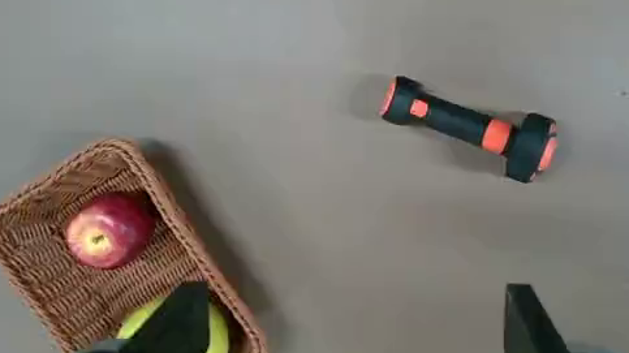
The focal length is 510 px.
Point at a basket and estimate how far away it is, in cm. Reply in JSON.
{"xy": [81, 302], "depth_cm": 55.7}
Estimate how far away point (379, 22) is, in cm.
55.1
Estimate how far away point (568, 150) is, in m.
0.560
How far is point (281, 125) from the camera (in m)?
0.564
